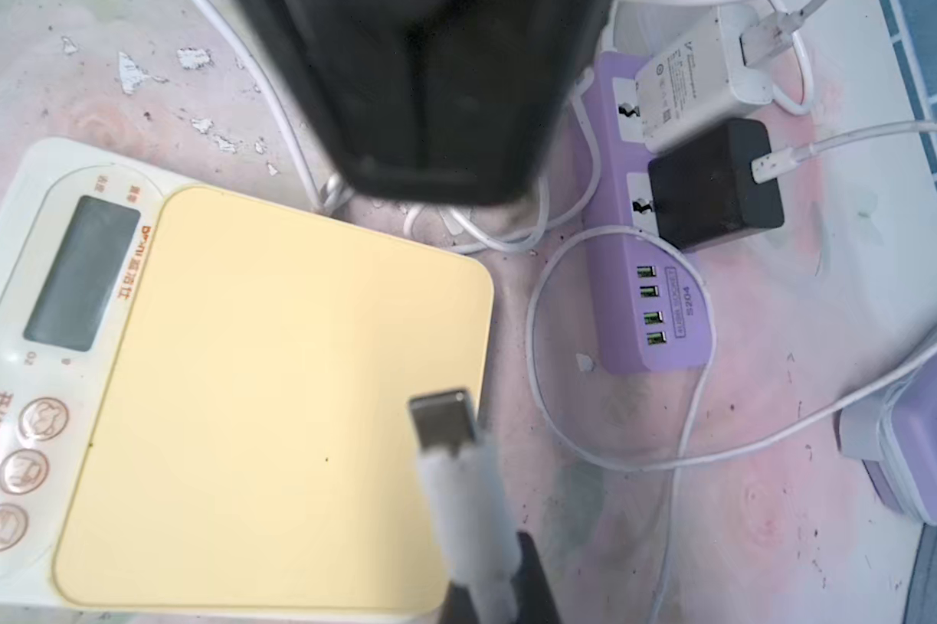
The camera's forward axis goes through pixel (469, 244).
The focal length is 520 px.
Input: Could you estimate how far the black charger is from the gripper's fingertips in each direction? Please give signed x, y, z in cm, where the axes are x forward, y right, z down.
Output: (14.1, 10.6, -8.3)
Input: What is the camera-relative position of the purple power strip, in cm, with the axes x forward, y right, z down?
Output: (26.6, 8.5, 1.7)
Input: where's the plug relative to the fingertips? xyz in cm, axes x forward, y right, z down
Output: (-1.1, -0.7, -2.7)
